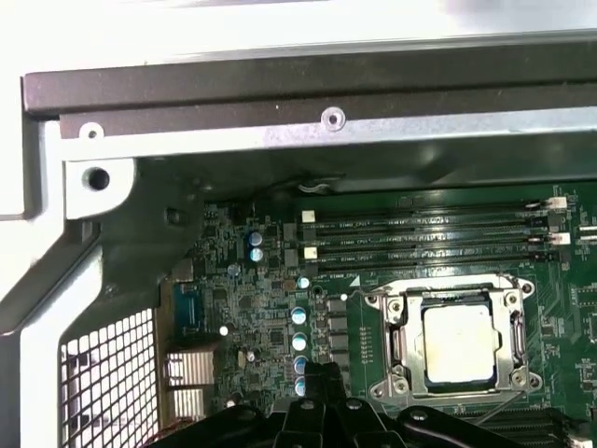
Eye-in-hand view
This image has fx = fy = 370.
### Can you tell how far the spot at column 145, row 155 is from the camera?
3.0 inches

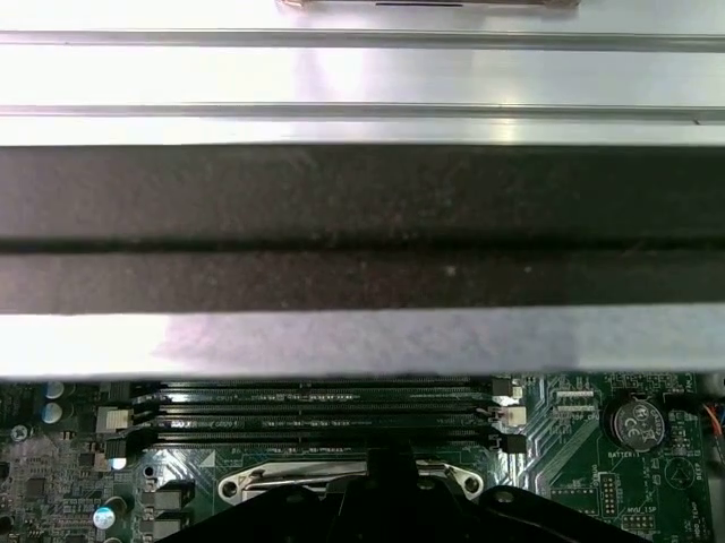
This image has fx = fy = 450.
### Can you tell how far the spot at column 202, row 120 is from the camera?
8.3 inches

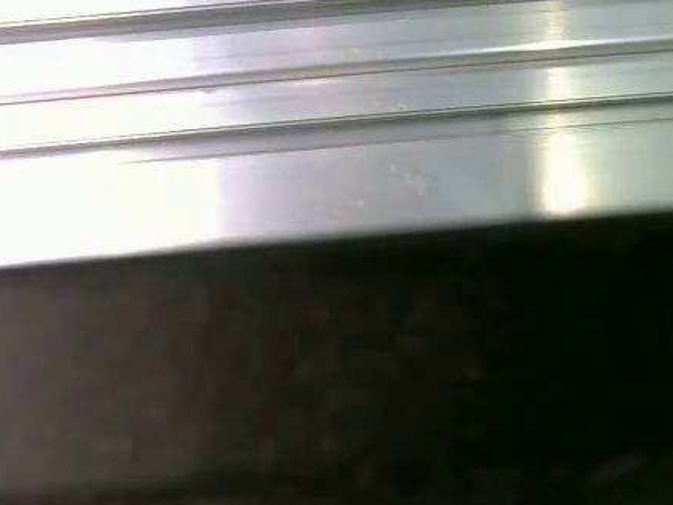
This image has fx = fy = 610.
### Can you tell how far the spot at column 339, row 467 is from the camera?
6.4 inches

